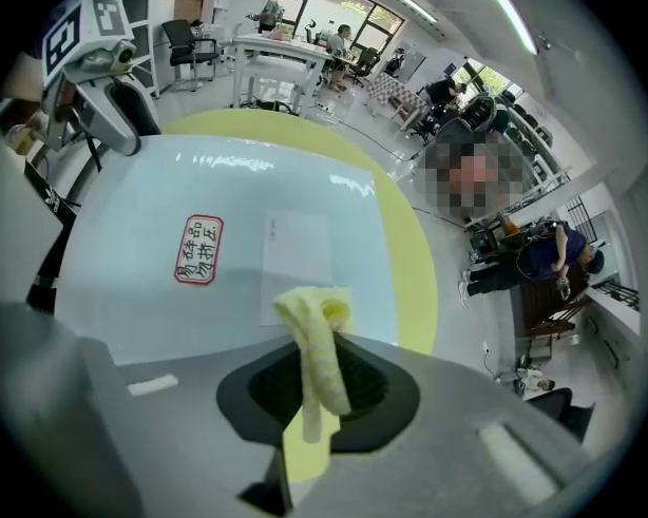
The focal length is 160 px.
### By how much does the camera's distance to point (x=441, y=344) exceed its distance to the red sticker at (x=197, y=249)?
roughly 1090 mm

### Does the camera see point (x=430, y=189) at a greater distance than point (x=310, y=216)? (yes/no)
yes

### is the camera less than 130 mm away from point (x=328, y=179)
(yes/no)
no

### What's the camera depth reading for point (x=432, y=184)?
roughly 2079 mm

